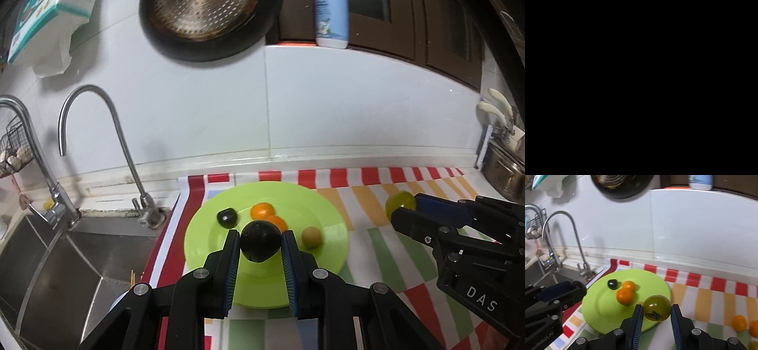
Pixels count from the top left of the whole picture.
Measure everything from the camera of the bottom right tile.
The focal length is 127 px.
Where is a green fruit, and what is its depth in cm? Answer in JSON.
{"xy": [656, 310], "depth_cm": 11.8}
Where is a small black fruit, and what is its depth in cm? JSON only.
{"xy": [612, 284], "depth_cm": 32.1}
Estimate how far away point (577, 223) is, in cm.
42.1
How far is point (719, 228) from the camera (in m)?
0.28
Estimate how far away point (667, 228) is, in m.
0.33
